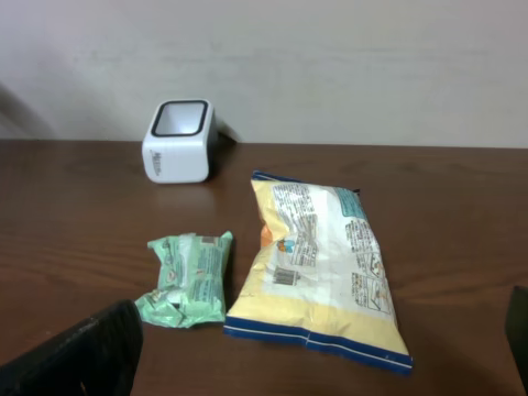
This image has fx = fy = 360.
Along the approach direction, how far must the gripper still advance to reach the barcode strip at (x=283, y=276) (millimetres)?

~145 millimetres

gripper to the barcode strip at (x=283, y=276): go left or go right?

left

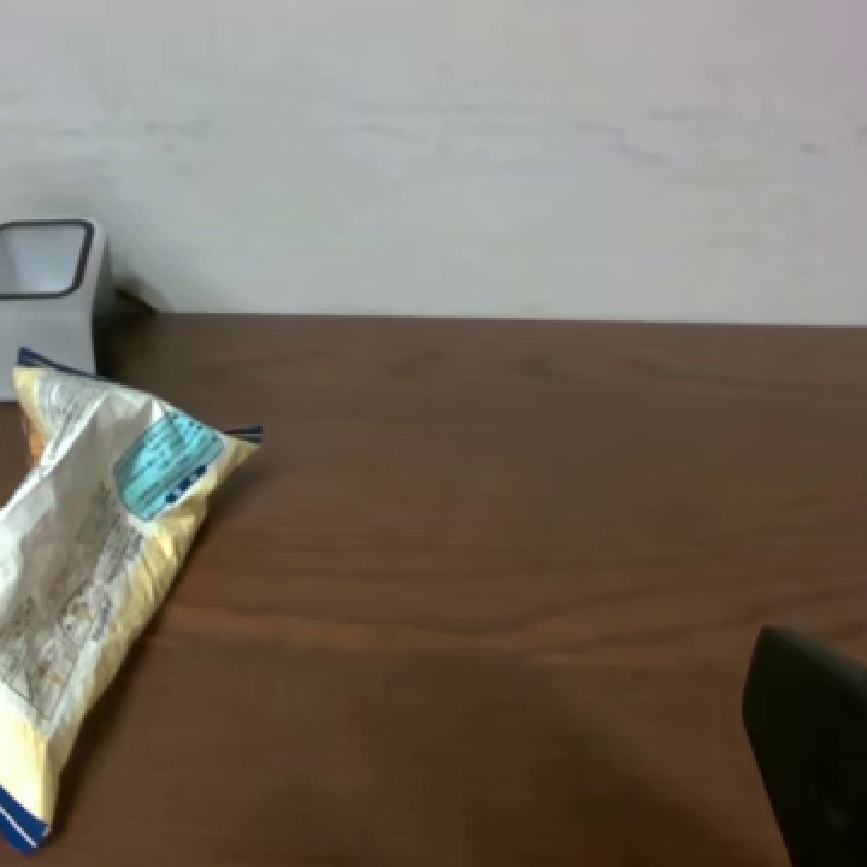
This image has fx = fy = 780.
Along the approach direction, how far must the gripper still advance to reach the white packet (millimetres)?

~168 millimetres

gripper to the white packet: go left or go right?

left

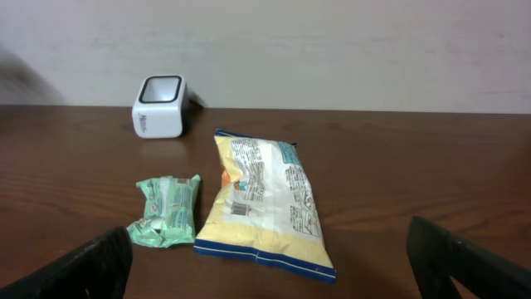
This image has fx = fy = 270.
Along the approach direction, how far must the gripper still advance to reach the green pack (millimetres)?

~144 millimetres

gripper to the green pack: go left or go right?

left

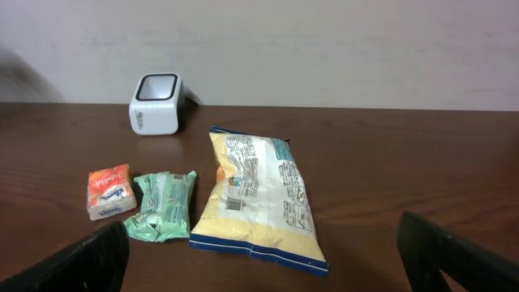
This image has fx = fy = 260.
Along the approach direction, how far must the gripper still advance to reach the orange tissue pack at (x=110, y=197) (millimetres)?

~188 millimetres

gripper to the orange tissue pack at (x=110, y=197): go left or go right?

left

